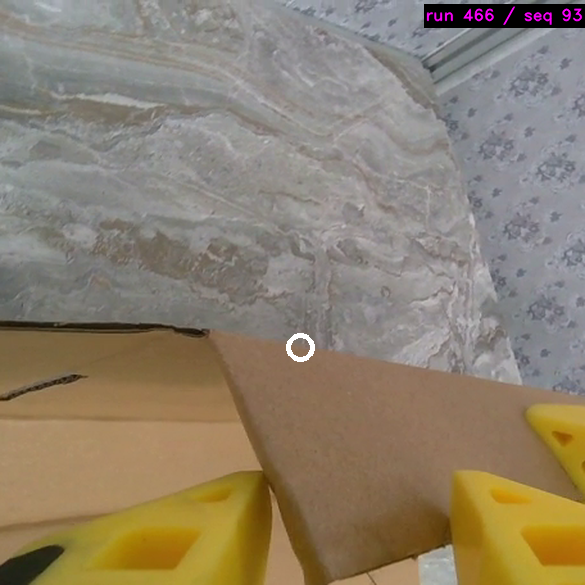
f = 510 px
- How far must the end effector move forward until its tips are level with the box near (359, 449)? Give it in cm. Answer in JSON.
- {"result_cm": 0.5}
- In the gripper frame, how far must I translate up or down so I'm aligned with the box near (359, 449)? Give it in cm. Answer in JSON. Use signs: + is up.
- {"up_cm": 0.7}
